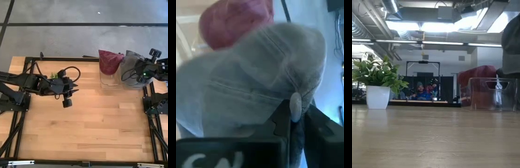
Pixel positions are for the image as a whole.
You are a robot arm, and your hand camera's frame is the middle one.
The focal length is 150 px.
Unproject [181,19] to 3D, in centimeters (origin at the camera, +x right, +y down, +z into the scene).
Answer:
(-17.7, -14.8, 36.6)

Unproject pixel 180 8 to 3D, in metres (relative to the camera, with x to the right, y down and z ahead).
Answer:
(-0.180, -0.172, 0.365)

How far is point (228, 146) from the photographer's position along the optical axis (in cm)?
3.6

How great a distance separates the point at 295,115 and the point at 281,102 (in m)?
0.014

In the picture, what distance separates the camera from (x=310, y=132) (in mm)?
72

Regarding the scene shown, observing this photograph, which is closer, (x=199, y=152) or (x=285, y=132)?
(x=199, y=152)

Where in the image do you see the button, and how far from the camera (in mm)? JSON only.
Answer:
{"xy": [294, 103], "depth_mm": 85}

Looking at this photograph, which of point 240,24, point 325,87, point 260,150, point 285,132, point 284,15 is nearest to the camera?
point 260,150

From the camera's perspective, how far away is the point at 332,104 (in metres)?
2.423

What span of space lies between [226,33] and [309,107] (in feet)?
1.034

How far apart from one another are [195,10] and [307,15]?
2128 millimetres

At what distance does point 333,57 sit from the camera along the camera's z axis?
2525 mm

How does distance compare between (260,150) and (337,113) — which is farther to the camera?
(337,113)

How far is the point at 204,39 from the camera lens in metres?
0.390

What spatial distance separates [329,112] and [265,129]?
2615 millimetres

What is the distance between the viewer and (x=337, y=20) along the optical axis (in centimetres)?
265.4

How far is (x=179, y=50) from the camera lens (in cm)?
36.1

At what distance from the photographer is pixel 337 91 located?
2557 mm
